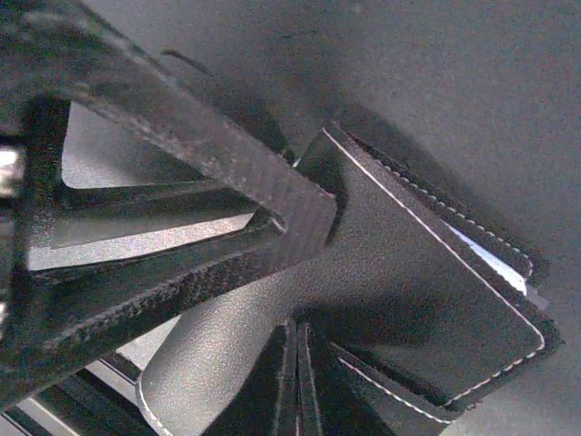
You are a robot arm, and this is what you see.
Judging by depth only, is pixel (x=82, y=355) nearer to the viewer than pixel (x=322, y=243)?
Yep

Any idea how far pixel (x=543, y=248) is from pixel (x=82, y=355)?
Roughly 4.5 in

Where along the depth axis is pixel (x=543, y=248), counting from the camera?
Roughly 3.8 in

